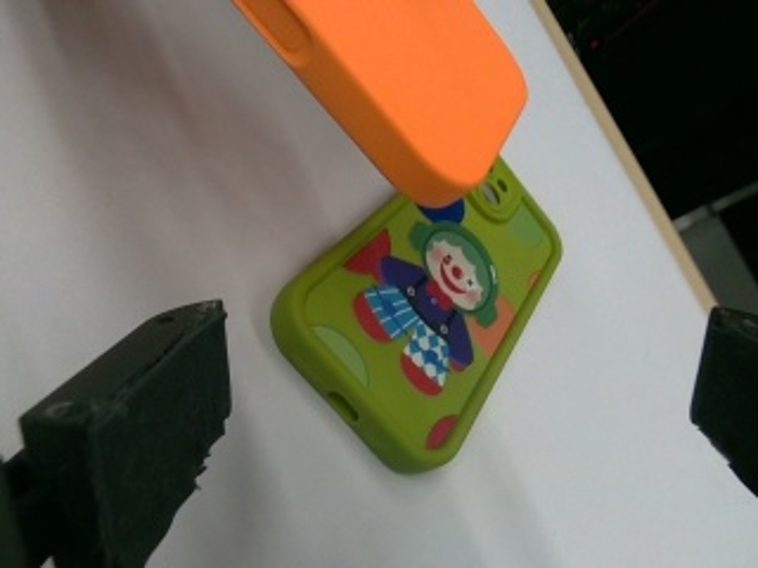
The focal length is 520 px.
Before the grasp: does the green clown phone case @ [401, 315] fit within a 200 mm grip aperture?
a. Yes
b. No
a.
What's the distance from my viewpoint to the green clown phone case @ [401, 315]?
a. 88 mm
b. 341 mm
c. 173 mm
c.
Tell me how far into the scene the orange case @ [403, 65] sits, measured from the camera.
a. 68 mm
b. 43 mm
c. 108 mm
c.
